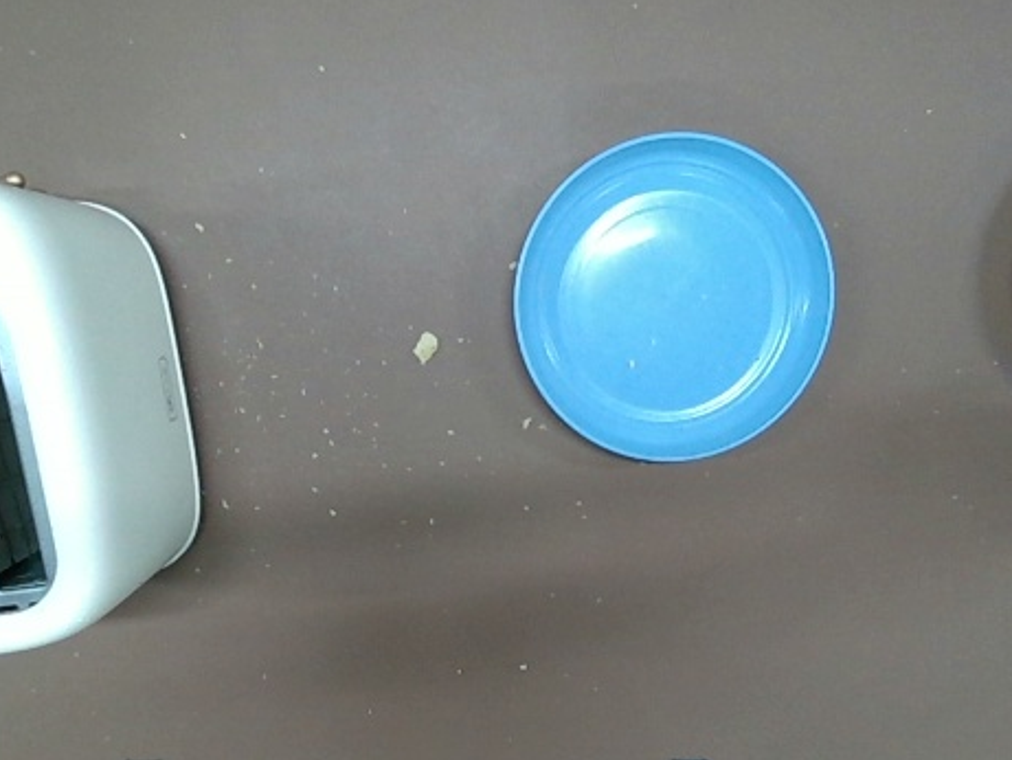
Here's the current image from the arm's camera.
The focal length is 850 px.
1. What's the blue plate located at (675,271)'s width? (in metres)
0.197
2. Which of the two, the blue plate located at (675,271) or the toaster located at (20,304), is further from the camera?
blue plate
